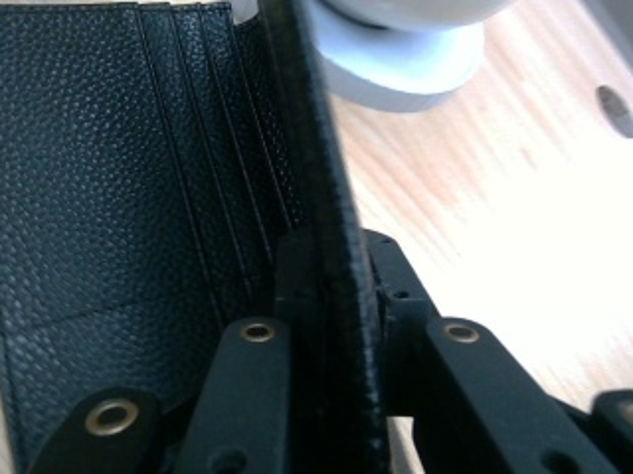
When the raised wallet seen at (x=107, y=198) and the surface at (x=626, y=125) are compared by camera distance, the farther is the surface at (x=626, y=125).
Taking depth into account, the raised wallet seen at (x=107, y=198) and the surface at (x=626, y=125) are 39.4 cm apart.
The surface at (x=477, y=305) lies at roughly 19.5 cm from the camera.
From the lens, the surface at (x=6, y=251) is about 9.0 cm away.
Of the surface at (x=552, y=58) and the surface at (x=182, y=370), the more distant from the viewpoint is the surface at (x=552, y=58).
